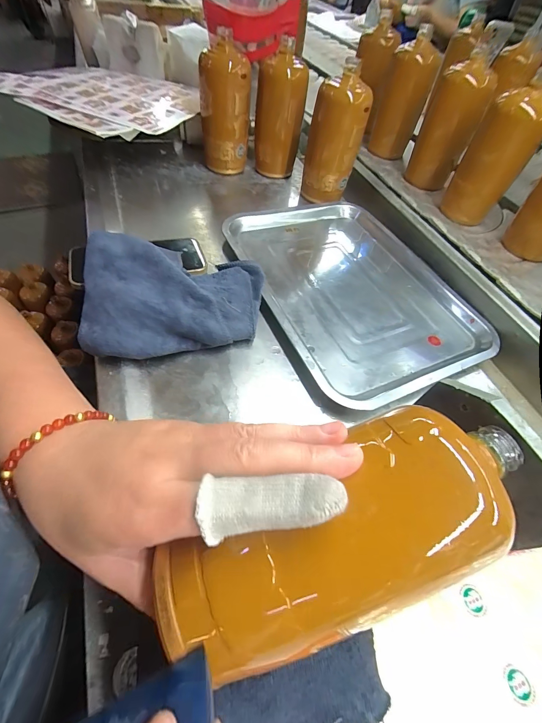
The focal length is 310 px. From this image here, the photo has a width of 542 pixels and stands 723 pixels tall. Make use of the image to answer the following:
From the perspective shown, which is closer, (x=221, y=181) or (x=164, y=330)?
(x=164, y=330)

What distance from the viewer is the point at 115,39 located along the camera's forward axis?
672 millimetres

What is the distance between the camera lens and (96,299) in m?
0.319

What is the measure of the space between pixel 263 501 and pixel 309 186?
1.855ft

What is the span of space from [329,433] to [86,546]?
0.124 m

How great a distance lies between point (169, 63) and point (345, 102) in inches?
21.13

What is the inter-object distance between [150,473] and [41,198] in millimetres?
2190

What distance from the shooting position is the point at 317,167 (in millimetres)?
548

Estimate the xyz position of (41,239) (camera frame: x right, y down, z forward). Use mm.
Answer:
(-1251, -668, 1690)

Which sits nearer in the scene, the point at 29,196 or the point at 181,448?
the point at 181,448

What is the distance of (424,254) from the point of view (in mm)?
468

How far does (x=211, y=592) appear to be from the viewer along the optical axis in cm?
13.3

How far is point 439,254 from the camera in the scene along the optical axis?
45.2 centimetres

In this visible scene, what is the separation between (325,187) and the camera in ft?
1.760

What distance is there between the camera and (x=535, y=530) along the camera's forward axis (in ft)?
0.552

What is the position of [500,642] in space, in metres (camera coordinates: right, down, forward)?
(0.159, 0.194, 0.217)

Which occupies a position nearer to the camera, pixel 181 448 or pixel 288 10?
pixel 181 448

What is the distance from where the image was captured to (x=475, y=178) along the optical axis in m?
0.486

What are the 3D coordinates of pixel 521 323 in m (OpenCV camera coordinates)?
(0.305, -0.047, 0.372)

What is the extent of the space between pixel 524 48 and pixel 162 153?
810mm

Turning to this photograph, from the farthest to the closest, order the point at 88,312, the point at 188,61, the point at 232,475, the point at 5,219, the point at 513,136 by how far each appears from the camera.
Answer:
the point at 5,219 → the point at 188,61 → the point at 513,136 → the point at 88,312 → the point at 232,475

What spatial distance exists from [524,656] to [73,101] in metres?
0.865

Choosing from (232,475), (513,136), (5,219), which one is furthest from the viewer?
(5,219)
